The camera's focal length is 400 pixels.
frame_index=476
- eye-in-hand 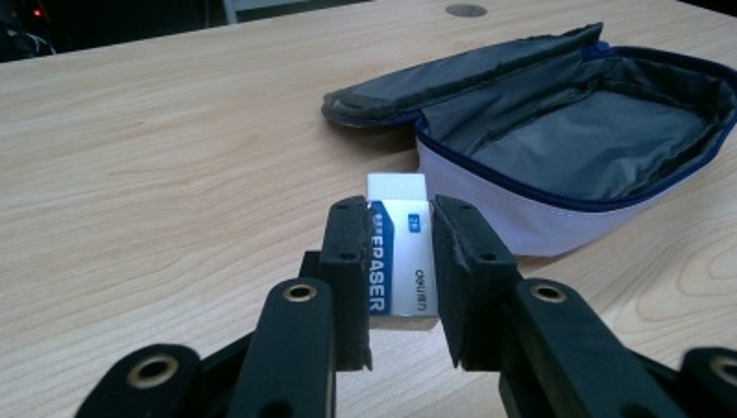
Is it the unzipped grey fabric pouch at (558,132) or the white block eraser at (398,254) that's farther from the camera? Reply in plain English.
The unzipped grey fabric pouch, it's more distant.
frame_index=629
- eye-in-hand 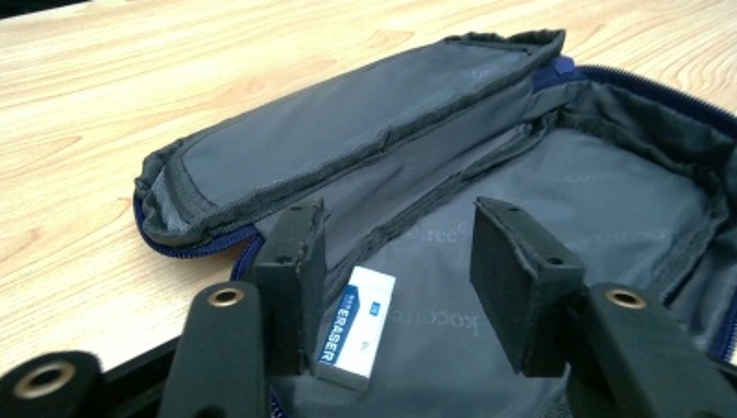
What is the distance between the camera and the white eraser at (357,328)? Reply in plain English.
14.3 cm or so.
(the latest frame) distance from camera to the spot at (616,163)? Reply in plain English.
The camera is 20.3 cm from the spot at (616,163).
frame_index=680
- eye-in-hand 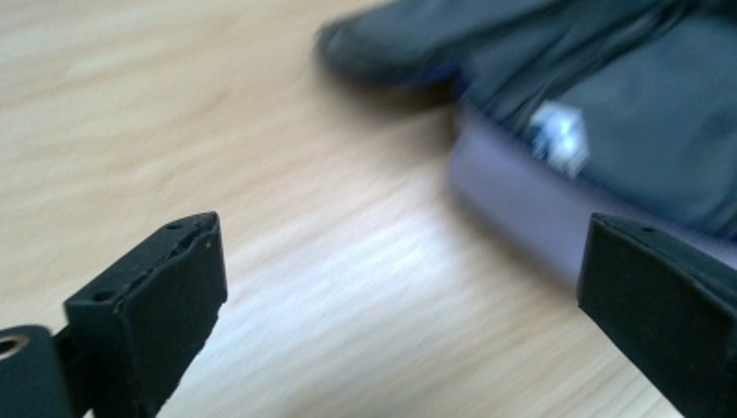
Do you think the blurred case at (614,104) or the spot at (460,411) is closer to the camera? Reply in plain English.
The spot at (460,411) is nearer the lens.
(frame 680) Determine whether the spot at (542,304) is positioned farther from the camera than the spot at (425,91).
No.
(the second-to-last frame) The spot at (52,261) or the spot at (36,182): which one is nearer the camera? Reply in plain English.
Should be the spot at (52,261).
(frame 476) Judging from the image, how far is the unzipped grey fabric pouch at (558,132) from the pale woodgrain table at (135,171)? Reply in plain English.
It's about 28.9 cm.
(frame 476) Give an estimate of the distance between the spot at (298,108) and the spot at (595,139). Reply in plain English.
~21.8 cm
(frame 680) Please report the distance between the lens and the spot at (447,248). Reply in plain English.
About 15.9 cm from the camera.
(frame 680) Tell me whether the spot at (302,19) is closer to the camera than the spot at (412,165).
No.
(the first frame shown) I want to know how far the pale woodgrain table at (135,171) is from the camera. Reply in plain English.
26.3 cm, roughly.
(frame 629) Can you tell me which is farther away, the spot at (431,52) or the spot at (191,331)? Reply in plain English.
The spot at (431,52) sits farther back.
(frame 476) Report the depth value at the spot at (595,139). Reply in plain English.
The depth is 27.3 cm.
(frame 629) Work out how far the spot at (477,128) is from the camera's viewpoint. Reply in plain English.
Depth: 19.1 cm.
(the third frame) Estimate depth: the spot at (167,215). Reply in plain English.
It's 16.7 cm away.
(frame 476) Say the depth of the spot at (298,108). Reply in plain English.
The depth is 32.0 cm.
